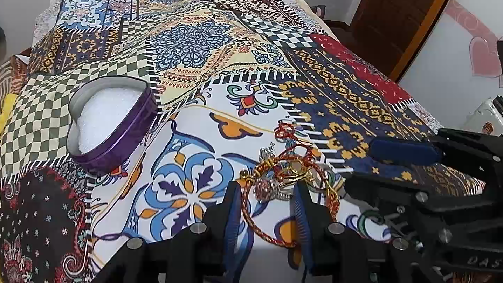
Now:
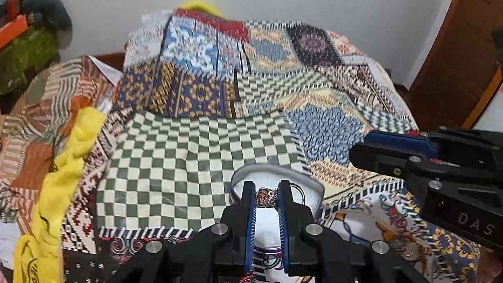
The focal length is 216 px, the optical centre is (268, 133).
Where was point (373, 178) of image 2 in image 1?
[224, 69]
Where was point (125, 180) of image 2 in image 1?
[13, 132]
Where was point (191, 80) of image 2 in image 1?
[79, 38]
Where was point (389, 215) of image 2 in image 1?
[239, 105]
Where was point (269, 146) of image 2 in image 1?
[121, 67]
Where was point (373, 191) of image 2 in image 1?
[219, 81]
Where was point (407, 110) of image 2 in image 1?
[322, 25]
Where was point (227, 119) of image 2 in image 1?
[101, 60]
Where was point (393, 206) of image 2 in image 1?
[249, 95]
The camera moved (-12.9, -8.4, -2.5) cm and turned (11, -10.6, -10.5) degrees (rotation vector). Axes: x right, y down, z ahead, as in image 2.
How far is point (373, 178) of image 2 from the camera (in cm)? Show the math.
Same point in image 1: (224, 69)
Lens distortion: too large to triangulate
Depth by eye ≈ 24.6 cm
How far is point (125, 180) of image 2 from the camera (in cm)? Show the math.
Same point in image 1: (13, 132)
Lens distortion: too large to triangulate
Depth by eye ≈ 20.3 cm
